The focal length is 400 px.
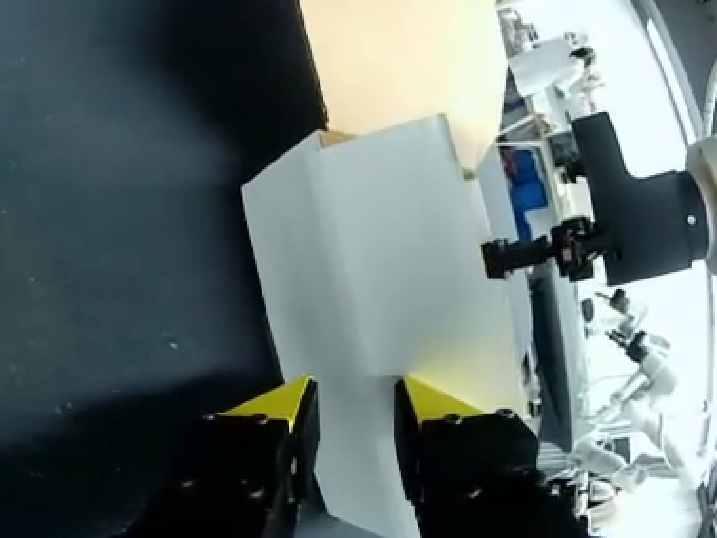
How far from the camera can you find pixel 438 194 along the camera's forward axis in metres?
0.112

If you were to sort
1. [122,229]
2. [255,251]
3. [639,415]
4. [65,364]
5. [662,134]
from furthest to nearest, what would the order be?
[662,134]
[639,415]
[255,251]
[122,229]
[65,364]

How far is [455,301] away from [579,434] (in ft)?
6.463

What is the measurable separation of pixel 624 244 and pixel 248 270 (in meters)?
0.212

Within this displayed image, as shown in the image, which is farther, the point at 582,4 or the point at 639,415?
the point at 582,4

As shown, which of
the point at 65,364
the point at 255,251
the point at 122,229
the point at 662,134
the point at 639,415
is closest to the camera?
the point at 65,364

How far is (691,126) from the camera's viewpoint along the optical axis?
314.9 centimetres

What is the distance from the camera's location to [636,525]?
3628 mm

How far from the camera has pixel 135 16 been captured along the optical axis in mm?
105

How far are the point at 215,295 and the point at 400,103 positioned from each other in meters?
0.104

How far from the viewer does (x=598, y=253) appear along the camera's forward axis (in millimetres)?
210

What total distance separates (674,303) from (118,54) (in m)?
5.038

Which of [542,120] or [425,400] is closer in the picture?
[425,400]

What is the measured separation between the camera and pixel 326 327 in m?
0.124

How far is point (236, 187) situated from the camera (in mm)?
141

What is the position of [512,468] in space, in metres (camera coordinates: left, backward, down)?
(-0.031, -0.071, 0.041)

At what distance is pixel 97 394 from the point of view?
85 millimetres

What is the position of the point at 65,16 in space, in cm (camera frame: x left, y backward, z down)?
(9.2, -8.1, -7.6)

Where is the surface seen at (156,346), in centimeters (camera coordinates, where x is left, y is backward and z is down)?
(5.8, -10.4, 2.3)

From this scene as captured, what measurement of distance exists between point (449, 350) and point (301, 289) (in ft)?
0.165

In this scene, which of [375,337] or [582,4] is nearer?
[375,337]

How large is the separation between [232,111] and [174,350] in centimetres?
9.4

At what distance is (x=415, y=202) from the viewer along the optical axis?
113 millimetres
